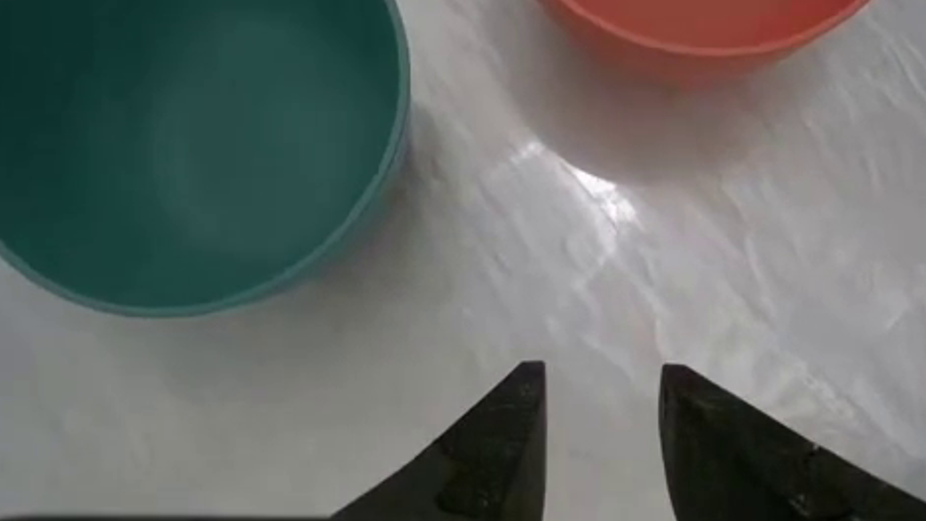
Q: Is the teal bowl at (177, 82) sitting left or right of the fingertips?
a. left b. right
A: a
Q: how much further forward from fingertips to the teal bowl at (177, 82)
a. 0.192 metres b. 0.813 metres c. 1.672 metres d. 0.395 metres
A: a
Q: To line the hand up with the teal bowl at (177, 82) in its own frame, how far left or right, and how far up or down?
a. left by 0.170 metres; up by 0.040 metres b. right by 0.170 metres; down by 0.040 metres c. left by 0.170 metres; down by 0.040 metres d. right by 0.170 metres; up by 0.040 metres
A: a
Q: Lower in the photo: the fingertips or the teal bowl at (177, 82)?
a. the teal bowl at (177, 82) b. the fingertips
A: b
